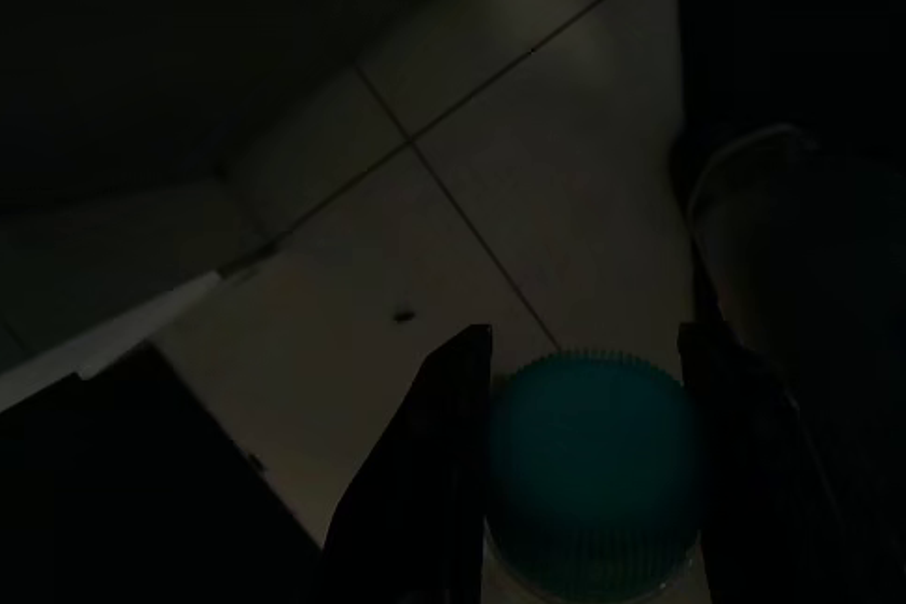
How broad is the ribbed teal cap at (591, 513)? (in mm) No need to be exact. about 24 mm
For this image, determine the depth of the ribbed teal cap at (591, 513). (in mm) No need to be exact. about 81 mm
